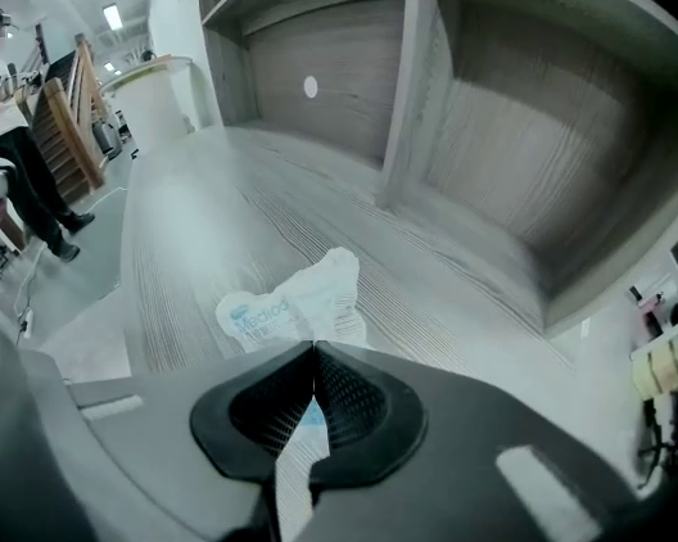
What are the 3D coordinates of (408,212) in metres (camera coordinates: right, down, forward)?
(0.094, -0.076, 0.245)

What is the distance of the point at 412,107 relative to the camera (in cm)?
14.6

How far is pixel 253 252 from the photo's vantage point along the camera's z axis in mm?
186

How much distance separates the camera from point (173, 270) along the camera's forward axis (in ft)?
0.529

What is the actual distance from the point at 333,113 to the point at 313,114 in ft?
0.216

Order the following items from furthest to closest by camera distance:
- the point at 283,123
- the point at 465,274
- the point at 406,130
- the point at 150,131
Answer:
the point at 150,131 → the point at 283,123 → the point at 465,274 → the point at 406,130

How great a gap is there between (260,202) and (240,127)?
440mm

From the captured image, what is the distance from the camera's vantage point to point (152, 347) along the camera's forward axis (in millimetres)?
117

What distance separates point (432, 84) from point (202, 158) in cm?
44.2

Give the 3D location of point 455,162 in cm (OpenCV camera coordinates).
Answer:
(17.0, -14.8, 23.2)

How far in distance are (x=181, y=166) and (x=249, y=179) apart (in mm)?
207

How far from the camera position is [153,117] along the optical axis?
485 mm

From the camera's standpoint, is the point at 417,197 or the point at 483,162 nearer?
the point at 483,162

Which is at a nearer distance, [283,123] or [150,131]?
[283,123]

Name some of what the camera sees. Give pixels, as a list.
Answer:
- packet (290, 302)

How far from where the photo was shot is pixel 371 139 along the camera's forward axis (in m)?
0.301

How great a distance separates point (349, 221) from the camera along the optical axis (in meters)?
0.225

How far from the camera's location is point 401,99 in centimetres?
13.8
